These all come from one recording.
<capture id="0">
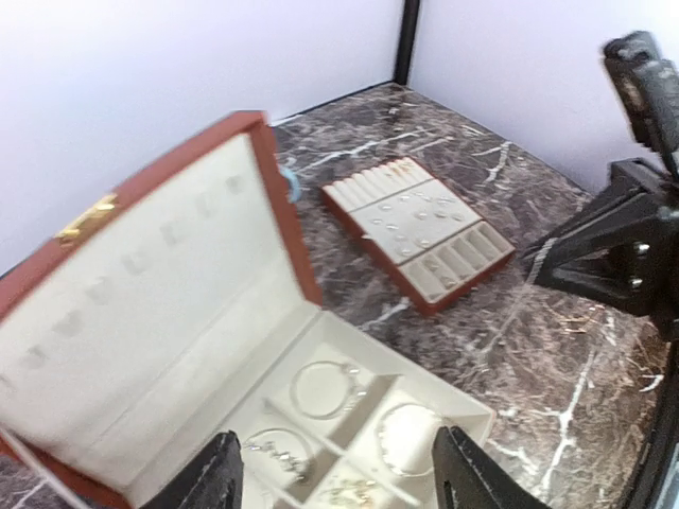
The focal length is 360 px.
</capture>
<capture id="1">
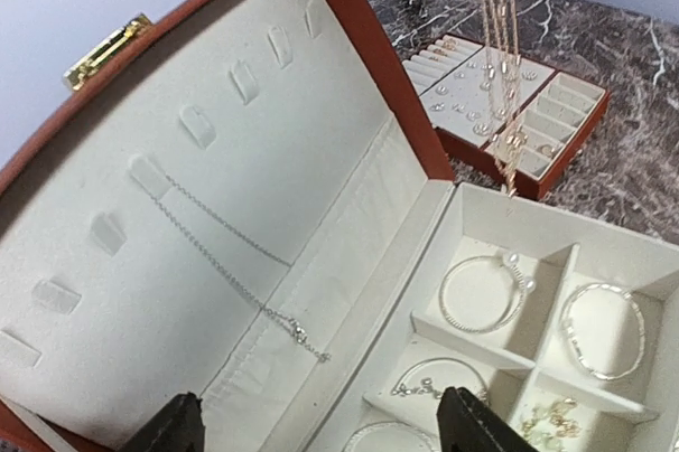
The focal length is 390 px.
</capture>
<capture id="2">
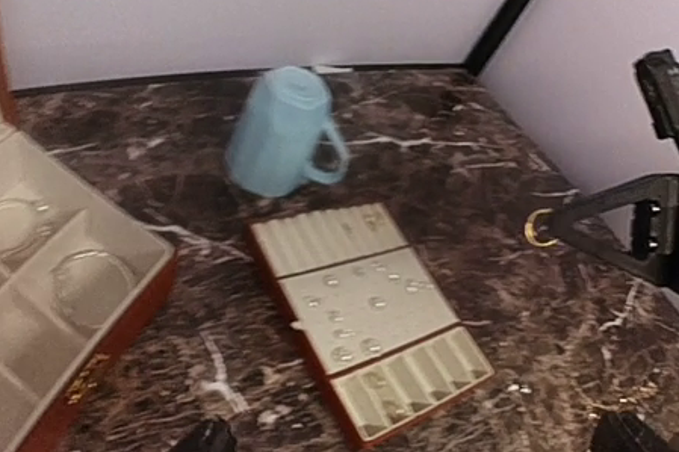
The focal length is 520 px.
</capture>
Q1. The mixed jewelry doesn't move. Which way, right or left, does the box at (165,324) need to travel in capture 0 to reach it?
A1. right

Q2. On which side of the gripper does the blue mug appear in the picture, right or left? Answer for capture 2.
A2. left

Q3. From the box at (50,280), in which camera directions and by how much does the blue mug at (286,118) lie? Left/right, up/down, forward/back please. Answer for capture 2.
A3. 16.1 centimetres to the right / 12.6 centimetres up / 12.0 centimetres forward

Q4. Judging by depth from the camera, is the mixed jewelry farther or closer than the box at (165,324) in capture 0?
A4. farther

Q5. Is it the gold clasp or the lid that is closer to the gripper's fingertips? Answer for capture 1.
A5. the lid

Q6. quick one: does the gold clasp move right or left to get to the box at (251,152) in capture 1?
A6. right

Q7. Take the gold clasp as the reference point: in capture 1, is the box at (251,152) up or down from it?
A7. down

